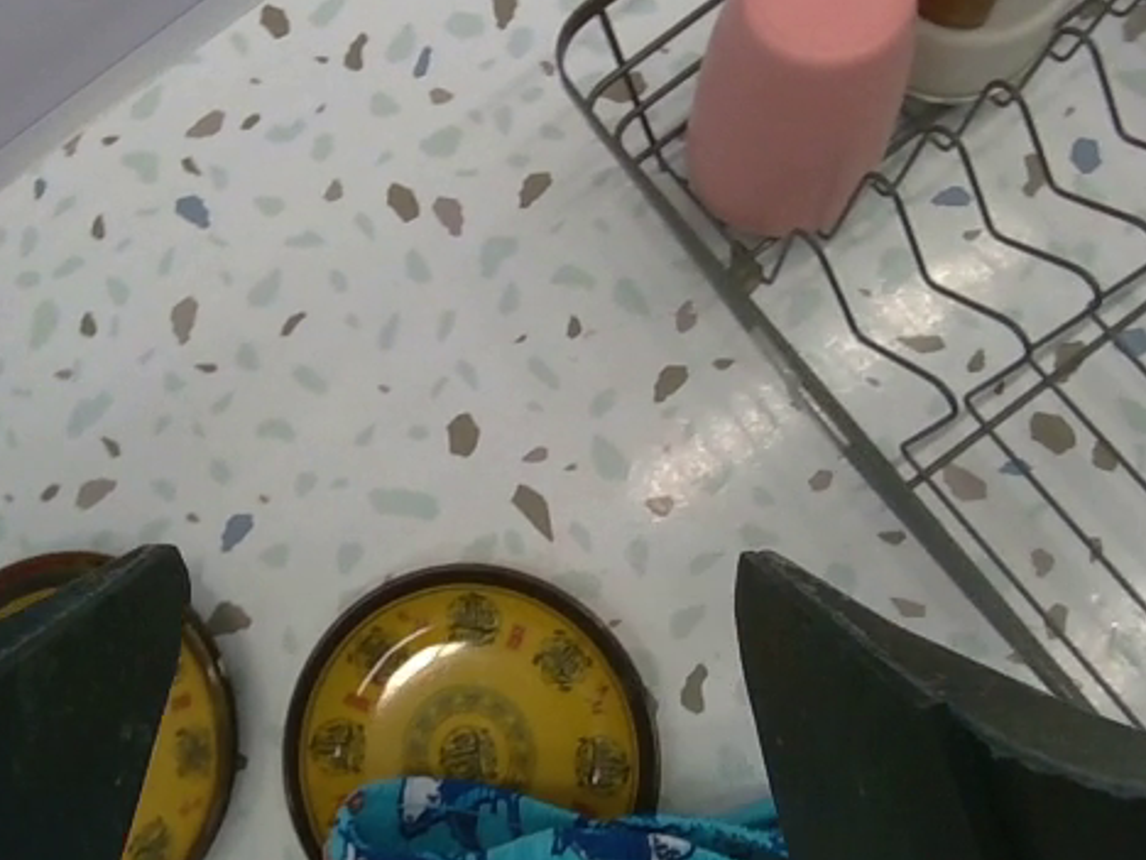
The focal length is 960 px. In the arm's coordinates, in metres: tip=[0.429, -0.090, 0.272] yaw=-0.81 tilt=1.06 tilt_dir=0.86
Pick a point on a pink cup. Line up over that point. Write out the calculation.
Pink cup: pixel (801, 84)
Going straight down, the gripper lands at: (587, 595)
Gap right in the image ~ 0.080 m
Gap up in the image ~ 0.155 m
Image right, in the arm's axes = (cos(yaw), sin(yaw)) = (cos(-0.81), sin(-0.81)) = (0.689, -0.724)
Image up, in the arm's axes = (-sin(yaw), cos(yaw)) = (0.724, 0.689)
Move = gap right * image right + gap up * image up = 0.080 * (0.689, -0.724) + 0.155 * (0.724, 0.689) = (0.167, 0.049) m
Target = tip + move = (0.429, -0.090) + (0.167, 0.049) = (0.596, -0.041) m
Distance to move = sqrt(0.167**2 + 0.049**2) = 0.174 m
Already lined up (within 0.02 m)? 0.174 >= 0.02, so no
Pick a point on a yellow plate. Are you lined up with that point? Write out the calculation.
Yellow plate: pixel (476, 672)
Going straight down, the gripper lands at: (587, 595)
Gap right in the image ~ -0.046 m
Gap up in the image ~ -0.031 m
Image right, in the arm's axes = (cos(yaw), sin(yaw)) = (cos(-0.81), sin(-0.81)) = (0.689, -0.724)
Image up, in the arm's axes = (-sin(yaw), cos(yaw)) = (0.724, 0.689)
Move = gap right * image right + gap up * image up = -0.046 * (0.689, -0.724) + (-0.031) * (0.724, 0.689) = (-0.054, 0.012) m
Target = tip + move = (0.429, -0.090) + (-0.054, 0.012) = (0.375, -0.078) m
Distance to move = sqrt((-0.054)**2 + 0.012**2) = 0.055 m
Lined up (within 0.02 m)? 0.055 >= 0.02, so no
